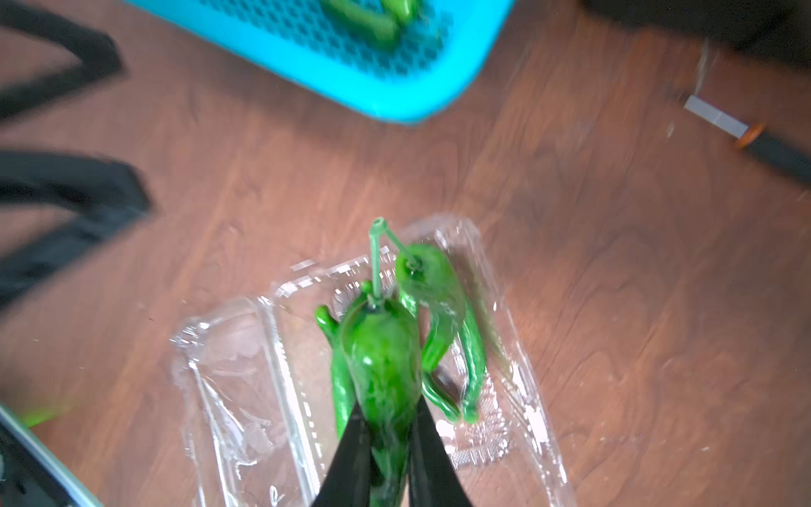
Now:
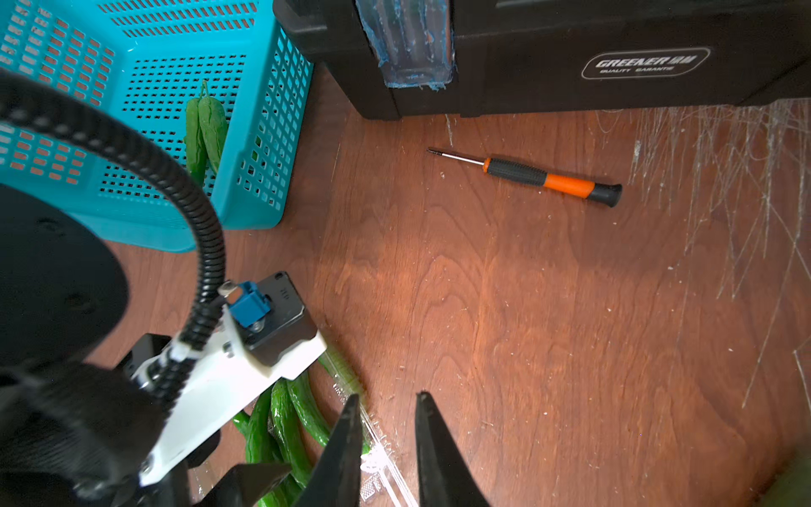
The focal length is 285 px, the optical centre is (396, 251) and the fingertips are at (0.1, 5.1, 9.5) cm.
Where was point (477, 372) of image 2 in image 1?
[635, 380]
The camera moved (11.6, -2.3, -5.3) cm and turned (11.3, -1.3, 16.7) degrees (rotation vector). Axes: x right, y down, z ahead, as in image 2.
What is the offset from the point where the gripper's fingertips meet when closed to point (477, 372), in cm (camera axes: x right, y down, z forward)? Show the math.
Match in image 1: (635, 380)
Lens distortion: small
Corrected for the turn = (635, 380) rotated by (-11.3, 1.3, -16.7) degrees = (708, 370)
Disparity in x = 708 - 477 = 231 px
Pixels from centre = 708 - 396 = 312 px
Depth = (focal length × move right - pixels from centre × move ahead) / disparity = (285 × 11.6 - 312 × (-5.3)) / 231 = (3306 - (-1653.6)) / 231 = 4959.6 / 231 = 21.5 cm
Right of the camera ≈ 6.2 cm
Down from the camera ≈ 8.6 cm
Offset = (right, down, depth) - fingertips = (6.2, 8.6, 21.5) - (0.1, 5.1, 9.5) = (6.1, 3.5, 12.0) cm
Is that point where the fingertips would close? no
